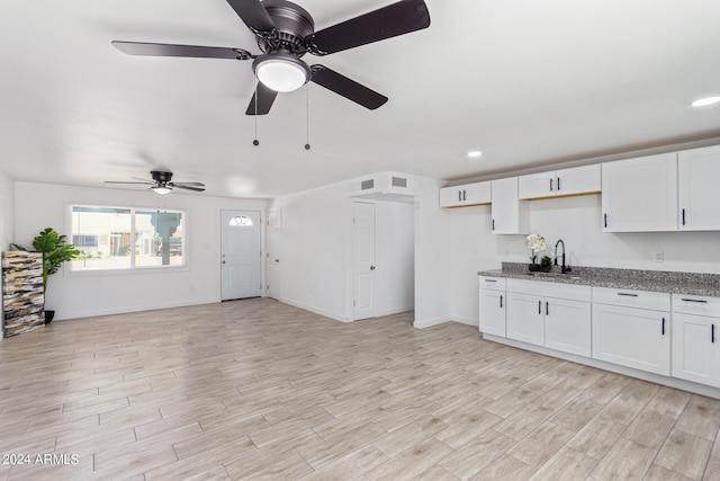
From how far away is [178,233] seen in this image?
7.42m

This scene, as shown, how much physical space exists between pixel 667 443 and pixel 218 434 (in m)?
3.25

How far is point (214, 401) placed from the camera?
119 inches

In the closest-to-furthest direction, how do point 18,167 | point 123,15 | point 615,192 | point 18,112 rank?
point 123,15, point 18,112, point 615,192, point 18,167

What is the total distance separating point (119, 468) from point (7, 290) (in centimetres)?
484

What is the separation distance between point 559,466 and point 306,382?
2224 mm

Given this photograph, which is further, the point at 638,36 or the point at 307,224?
the point at 307,224

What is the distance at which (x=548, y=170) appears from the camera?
15.3ft

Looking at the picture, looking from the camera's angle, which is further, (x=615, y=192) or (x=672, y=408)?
(x=615, y=192)

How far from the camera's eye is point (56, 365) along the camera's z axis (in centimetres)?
388

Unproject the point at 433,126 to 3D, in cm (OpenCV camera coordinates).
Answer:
(67, -103, 303)

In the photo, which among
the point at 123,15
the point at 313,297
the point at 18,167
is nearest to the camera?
the point at 123,15

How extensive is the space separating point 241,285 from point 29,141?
17.1 ft

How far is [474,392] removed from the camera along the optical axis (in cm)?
315

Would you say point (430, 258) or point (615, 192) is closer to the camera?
point (615, 192)

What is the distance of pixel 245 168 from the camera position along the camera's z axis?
476cm

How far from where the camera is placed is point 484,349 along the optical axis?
4.36m

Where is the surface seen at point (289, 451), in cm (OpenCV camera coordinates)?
(-49, 146, 232)

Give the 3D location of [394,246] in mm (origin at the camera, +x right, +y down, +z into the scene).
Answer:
(667, 109, 6492)

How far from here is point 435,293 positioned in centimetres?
564

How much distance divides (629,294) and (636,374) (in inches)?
32.9

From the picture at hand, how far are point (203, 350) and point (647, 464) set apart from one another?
452cm

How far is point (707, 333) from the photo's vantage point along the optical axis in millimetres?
2990
